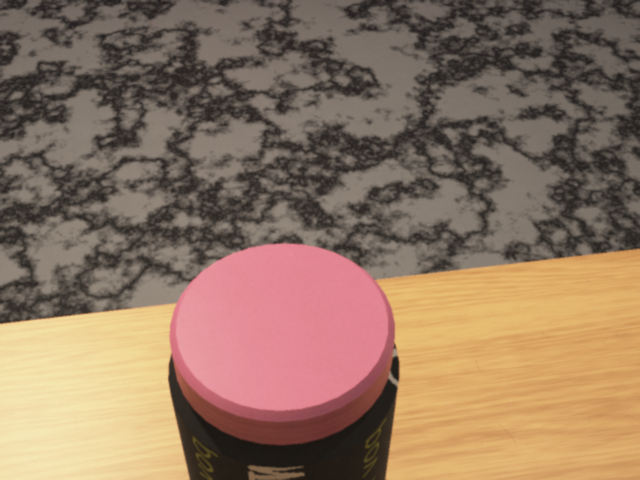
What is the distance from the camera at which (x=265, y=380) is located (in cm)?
20.0

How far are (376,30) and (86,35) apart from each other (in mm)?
624

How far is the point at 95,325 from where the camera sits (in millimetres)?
350

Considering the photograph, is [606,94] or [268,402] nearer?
[268,402]

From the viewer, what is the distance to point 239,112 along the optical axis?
1.49 meters

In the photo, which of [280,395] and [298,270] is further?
[298,270]

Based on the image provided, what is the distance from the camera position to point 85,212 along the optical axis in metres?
1.29

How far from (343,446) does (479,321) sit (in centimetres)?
16.1

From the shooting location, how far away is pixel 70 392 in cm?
32.5

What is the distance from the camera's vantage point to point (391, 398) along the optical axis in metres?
0.22

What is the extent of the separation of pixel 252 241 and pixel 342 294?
1032 mm

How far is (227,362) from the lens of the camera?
203mm

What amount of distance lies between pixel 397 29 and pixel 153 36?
52.7cm

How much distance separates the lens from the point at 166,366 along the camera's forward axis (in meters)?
0.34

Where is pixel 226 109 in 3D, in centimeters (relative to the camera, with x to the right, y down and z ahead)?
(-17.8, -24.9, 149.4)

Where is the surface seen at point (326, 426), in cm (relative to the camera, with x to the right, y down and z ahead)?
(0.2, 4.8, 20.0)

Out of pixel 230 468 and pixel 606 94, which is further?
pixel 606 94

